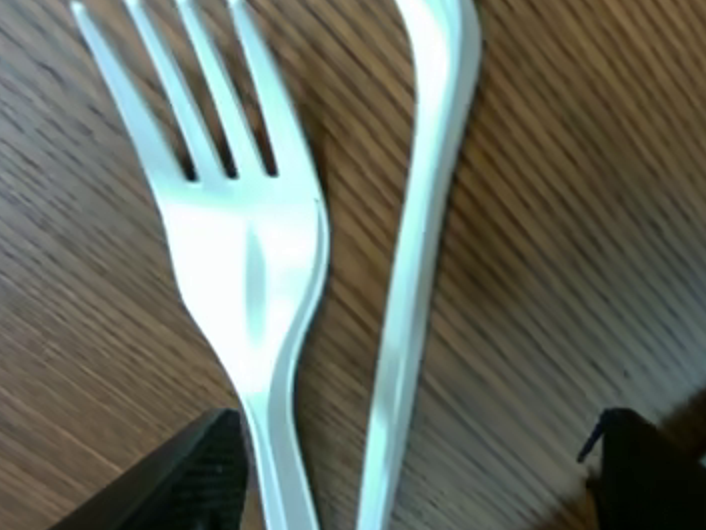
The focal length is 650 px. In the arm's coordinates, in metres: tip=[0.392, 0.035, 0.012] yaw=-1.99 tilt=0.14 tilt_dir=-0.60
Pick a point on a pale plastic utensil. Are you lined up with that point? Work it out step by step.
Pale plastic utensil: pixel (247, 221)
Where the gripper would land: (419, 356)
Offset right in the image ≈ -0.028 m
Offset up in the image ≈ 0.027 m
Image right, in the arm's axes = (cos(yaw), sin(yaw)) = (cos(-1.99), sin(-1.99)) = (-0.407, -0.913)
Image up, in the arm's axes = (-sin(yaw), cos(yaw)) = (0.913, -0.407)
Move = offset right * image right + offset up * image up = -0.028 * (-0.407, -0.913) + 0.027 * (0.913, -0.407) = (0.036, 0.015) m
New position = tip + move = (0.392, 0.035) + (0.036, 0.015) = (0.428, 0.050) m
Distance to move = sqrt(0.036^2 + 0.015^2) = 0.039 m
Lined up (within 0.02 m)? 0.039 >= 0.02, so no
